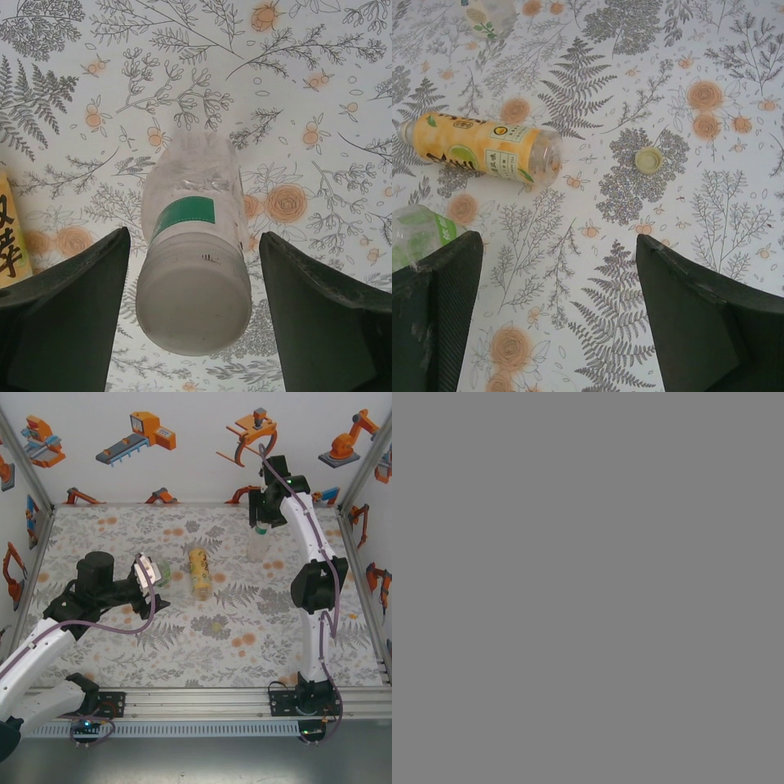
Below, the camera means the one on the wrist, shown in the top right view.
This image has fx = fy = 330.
Comparing the small round screw cap at 649,159 with point 667,282, the nearer to the camera is point 667,282.
Comparing point 695,323 with point 558,326, the nearer to the camera is point 695,323.
Comparing point 618,217 with point 748,326, the nearer to the camera is point 748,326.
Comparing the yellow plastic bottle at 485,148 with point 438,291, the nearer to the camera is point 438,291.
Point 768,44 is at a depth of 42cm.
